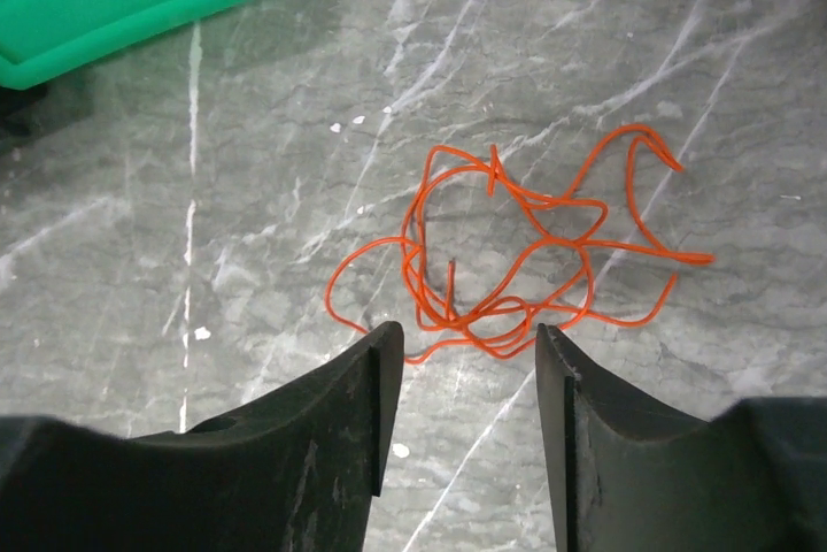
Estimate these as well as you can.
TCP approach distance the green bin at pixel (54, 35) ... 11 cm
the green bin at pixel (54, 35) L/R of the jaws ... Left
